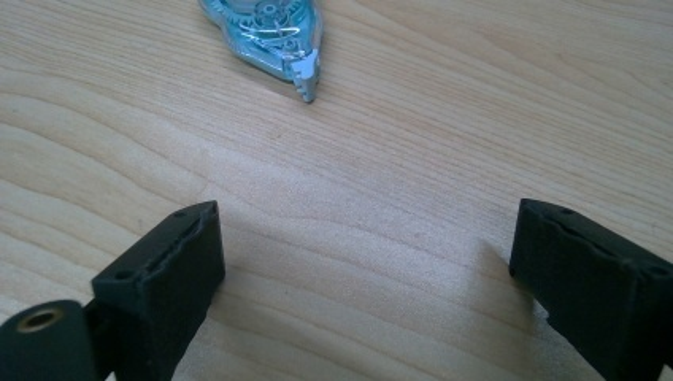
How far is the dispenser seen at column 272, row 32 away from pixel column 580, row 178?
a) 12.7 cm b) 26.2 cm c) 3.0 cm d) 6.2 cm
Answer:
a)
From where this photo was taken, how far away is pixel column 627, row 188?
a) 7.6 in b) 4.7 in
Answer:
b)
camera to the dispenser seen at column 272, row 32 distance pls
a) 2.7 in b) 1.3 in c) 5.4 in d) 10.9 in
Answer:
c)
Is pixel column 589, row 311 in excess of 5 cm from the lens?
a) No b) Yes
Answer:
b)
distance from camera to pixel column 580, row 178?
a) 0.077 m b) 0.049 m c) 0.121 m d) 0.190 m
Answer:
c)
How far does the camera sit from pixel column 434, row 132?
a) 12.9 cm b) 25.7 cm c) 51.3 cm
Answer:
a)
